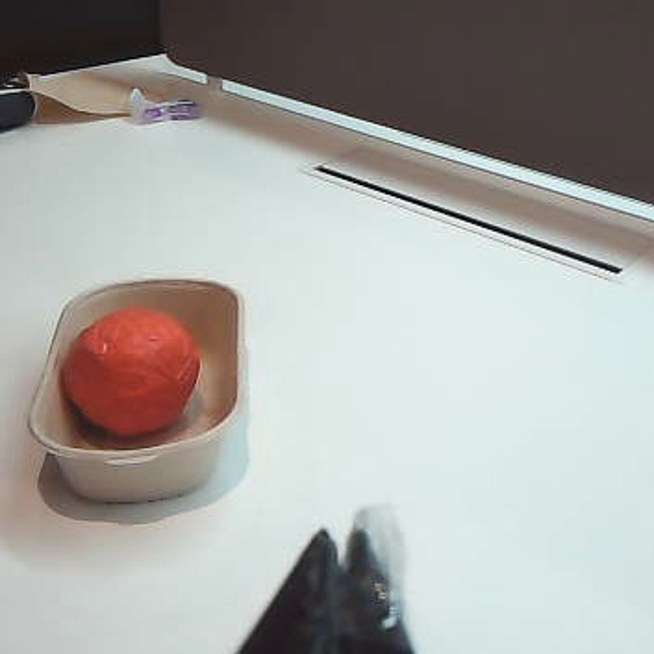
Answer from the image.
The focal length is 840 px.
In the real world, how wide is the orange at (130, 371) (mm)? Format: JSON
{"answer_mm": 75}
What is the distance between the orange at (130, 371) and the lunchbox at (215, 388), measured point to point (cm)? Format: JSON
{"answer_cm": 8.5}
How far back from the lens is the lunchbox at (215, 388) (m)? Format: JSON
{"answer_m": 0.555}
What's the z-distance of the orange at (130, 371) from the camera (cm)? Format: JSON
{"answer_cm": 47.9}
